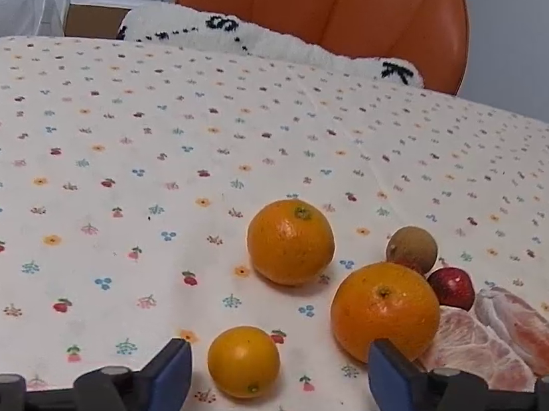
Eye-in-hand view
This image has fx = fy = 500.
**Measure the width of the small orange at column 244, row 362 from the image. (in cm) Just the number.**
2.5

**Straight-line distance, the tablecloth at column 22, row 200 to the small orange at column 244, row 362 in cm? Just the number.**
14.5

